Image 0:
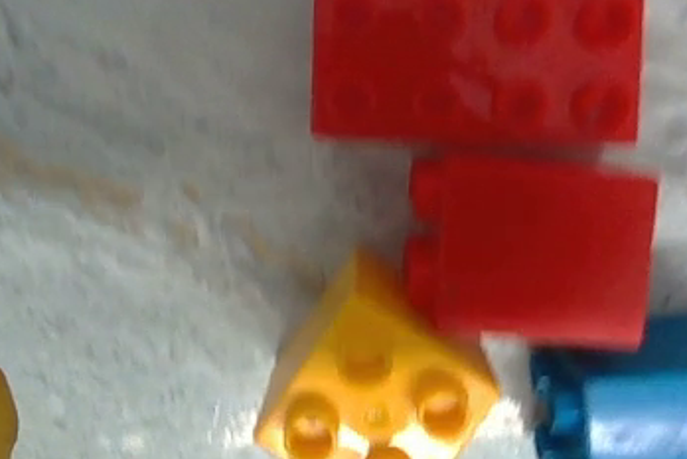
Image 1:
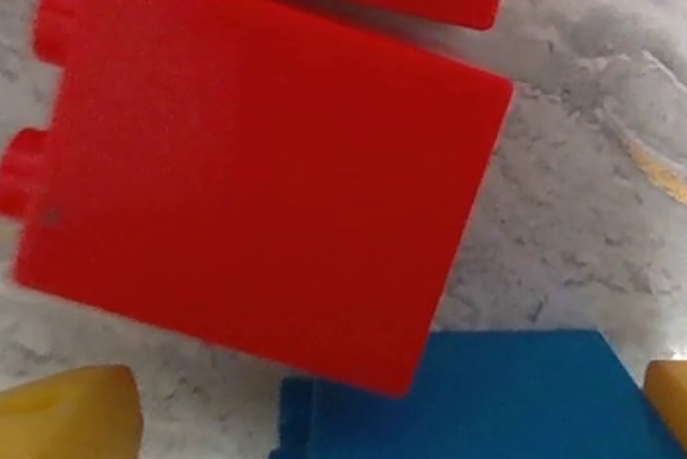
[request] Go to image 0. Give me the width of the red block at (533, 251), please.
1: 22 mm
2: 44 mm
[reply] 2: 44 mm
